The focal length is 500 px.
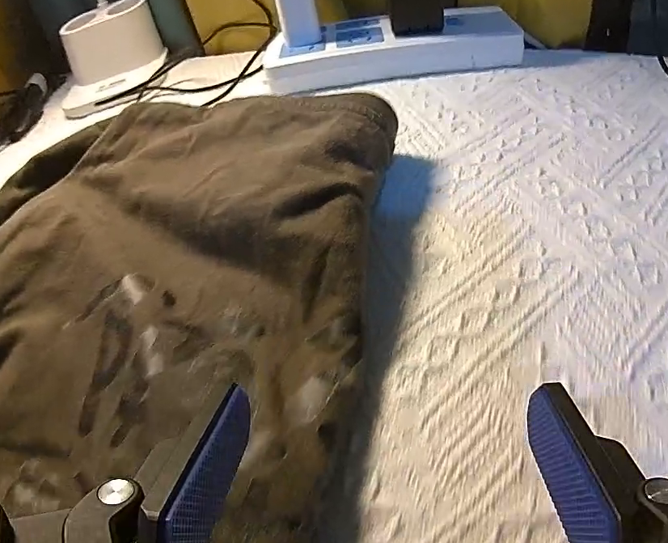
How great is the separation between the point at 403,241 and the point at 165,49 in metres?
0.356

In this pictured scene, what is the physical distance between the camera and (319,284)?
187 mm

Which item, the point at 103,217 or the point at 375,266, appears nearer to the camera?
the point at 375,266

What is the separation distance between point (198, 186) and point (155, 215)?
0.085 ft

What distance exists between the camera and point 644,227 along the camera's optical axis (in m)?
0.198

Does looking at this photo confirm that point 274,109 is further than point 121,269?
Yes

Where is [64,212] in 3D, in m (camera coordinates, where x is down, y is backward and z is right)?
(-0.030, -0.238, -0.145)

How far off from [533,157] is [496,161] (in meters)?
0.021

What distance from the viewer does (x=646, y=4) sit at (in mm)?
279

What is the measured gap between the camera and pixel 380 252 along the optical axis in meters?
0.218

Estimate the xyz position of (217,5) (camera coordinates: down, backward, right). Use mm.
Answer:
(-238, -398, -111)

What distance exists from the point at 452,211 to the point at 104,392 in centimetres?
17.1

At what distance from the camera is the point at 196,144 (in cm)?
26.3

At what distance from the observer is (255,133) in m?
0.258

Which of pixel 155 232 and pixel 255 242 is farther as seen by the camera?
pixel 155 232

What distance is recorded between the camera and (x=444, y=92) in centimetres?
30.8

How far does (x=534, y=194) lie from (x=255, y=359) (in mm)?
151

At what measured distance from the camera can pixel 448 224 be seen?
223 millimetres

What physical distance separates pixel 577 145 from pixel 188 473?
254 mm

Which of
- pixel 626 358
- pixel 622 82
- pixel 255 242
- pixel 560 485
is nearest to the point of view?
pixel 560 485

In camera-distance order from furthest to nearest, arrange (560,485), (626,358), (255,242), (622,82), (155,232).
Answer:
(622,82) > (155,232) > (255,242) > (626,358) > (560,485)

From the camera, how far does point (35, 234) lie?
8.85 inches

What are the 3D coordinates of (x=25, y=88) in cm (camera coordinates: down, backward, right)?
(-18.1, -41.5, -32.0)
